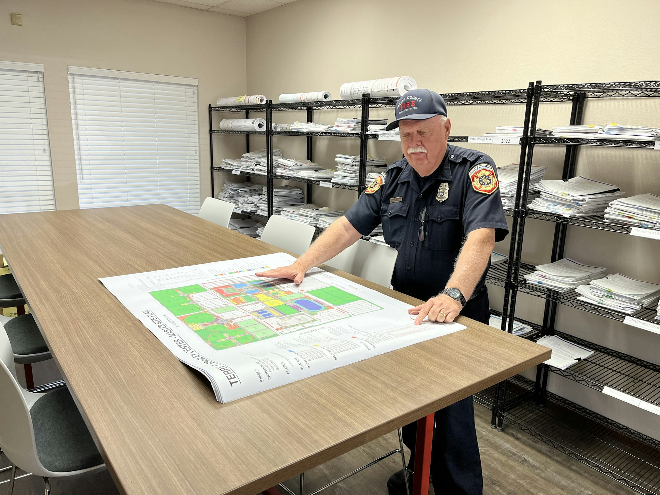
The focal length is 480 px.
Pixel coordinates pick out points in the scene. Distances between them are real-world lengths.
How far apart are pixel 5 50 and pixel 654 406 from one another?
16.2 feet

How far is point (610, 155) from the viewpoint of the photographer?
2369mm

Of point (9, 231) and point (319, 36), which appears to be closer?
point (9, 231)

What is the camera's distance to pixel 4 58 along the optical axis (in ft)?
12.7

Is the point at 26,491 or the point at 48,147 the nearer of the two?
the point at 26,491

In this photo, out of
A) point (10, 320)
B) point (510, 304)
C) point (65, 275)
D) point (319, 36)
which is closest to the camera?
point (65, 275)

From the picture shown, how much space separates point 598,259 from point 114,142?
420 cm

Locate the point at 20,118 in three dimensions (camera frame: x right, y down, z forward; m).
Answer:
(-2.63, -1.09, 4.05)

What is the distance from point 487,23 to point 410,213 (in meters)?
1.66

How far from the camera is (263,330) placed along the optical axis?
4.07ft

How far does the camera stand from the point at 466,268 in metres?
1.51

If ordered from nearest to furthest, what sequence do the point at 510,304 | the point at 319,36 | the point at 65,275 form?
the point at 65,275, the point at 510,304, the point at 319,36

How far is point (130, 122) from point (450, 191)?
12.7ft

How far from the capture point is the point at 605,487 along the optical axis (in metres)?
2.10

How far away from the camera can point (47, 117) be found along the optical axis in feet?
13.7

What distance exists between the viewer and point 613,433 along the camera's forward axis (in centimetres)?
255

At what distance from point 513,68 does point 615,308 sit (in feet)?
4.76

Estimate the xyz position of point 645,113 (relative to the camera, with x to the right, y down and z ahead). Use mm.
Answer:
(1476, -627, 2227)

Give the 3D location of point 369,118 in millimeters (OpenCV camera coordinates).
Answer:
(302, -999, 3686)

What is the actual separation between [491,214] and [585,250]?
1232 millimetres

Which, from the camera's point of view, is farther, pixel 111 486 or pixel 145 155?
pixel 145 155

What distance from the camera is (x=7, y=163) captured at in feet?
13.3

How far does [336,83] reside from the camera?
159 inches
